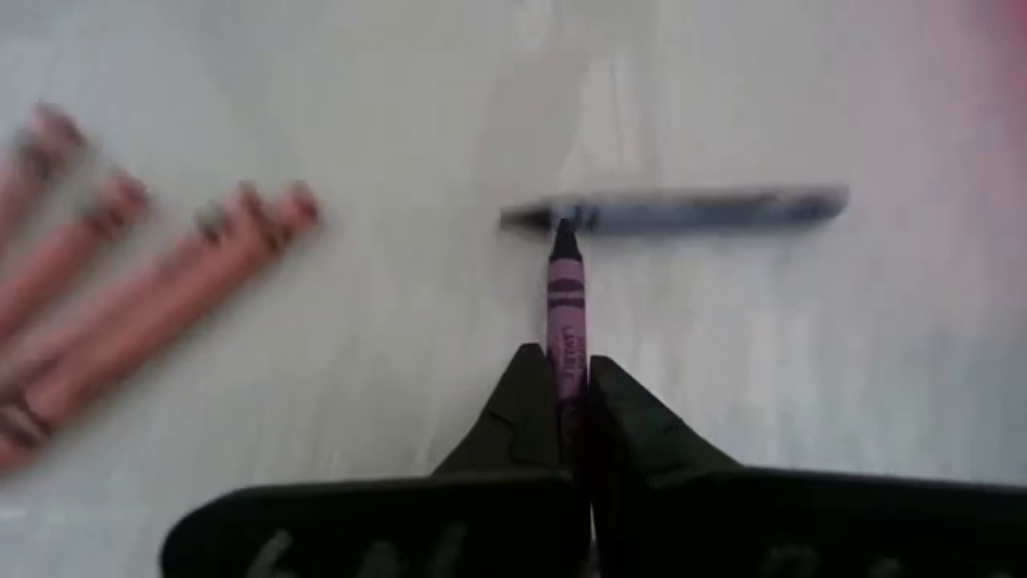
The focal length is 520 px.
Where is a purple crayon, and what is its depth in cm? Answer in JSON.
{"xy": [565, 289], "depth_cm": 11.4}
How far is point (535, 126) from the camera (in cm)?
14.0
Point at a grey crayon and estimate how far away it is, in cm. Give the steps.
Position in the image: (782, 207)
Endpoints: (501, 219), (844, 204)
Size in pixels = √((844 − 501)² + (219 − 204)²) = 343 px
True size ≈ 9.3 cm
Depth = focal length × true size ÷ size in pixels = 520 × 9.3 ÷ 343 = 14.1 cm
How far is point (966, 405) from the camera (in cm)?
12.3
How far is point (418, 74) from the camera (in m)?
0.143
